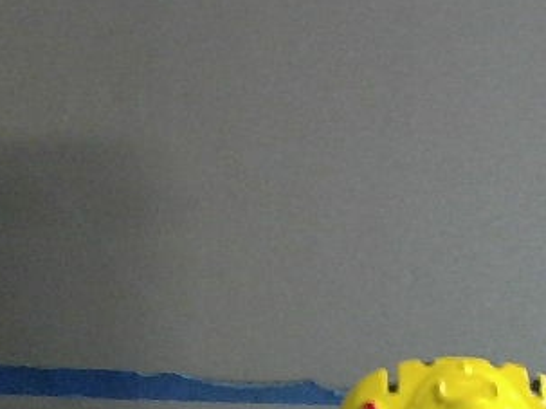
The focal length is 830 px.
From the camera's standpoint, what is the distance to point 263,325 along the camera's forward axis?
28.5cm

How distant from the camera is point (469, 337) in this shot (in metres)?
0.29

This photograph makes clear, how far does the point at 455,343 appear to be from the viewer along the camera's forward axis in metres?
0.29

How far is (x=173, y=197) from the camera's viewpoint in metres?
0.28

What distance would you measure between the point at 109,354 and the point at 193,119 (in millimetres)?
82

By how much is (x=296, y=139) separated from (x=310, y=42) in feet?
0.11

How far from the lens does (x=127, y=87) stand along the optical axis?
0.906 ft

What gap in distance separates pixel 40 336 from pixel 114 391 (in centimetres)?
3.0

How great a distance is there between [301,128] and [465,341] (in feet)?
0.31

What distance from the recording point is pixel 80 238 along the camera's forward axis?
0.918 ft

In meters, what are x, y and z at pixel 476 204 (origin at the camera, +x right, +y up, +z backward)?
(0.071, 0.000, -0.284)

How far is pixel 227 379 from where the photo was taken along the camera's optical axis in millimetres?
286

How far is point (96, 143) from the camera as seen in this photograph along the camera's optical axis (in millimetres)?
277

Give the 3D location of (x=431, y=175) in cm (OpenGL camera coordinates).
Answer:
(5.4, 1.0, -28.2)

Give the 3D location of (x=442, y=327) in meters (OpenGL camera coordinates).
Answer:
(0.059, -0.043, -0.287)

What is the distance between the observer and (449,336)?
0.942 feet

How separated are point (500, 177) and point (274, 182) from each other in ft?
0.26

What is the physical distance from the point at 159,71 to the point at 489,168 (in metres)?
0.12
